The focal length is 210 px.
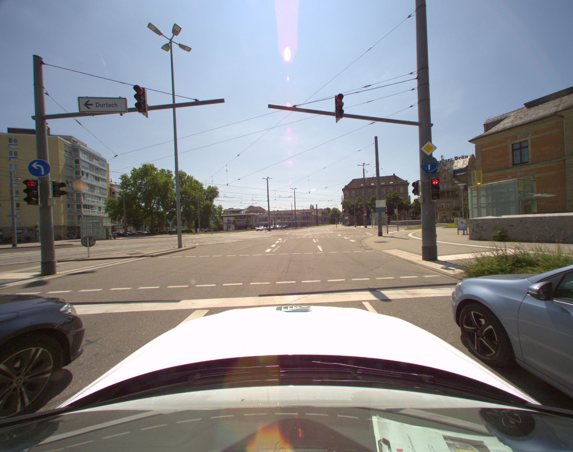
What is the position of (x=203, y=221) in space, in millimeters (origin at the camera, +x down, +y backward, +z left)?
(-1284, -73431, 29991)

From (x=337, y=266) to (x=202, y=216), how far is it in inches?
2859

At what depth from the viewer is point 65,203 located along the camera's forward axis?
160ft

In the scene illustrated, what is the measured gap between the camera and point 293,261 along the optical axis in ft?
29.8

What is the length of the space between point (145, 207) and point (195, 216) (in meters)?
13.9

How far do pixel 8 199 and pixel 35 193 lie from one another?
15.0 ft

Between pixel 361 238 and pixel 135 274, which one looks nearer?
pixel 135 274

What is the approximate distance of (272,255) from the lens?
11000 millimetres

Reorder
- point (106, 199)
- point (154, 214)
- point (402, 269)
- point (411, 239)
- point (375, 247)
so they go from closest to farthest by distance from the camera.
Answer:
point (402, 269) < point (375, 247) < point (411, 239) < point (154, 214) < point (106, 199)

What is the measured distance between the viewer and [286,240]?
20144 millimetres

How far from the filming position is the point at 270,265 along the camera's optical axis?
8345 mm

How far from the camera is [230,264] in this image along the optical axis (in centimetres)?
867

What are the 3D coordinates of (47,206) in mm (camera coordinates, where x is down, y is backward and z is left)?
(-3865, -46723, 52943)

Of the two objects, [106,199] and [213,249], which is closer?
[213,249]

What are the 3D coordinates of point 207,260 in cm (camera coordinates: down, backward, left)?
(162, -998, 385)

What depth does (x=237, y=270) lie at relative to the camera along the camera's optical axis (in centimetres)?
737

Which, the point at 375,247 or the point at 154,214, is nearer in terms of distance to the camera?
the point at 375,247

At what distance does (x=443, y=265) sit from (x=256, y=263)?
267 inches

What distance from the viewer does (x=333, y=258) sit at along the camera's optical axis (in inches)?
381

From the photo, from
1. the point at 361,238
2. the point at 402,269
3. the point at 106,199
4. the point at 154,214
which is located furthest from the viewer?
the point at 106,199

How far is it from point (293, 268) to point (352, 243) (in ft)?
34.6

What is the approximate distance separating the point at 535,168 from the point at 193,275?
33351 millimetres

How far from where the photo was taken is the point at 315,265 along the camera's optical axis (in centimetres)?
802
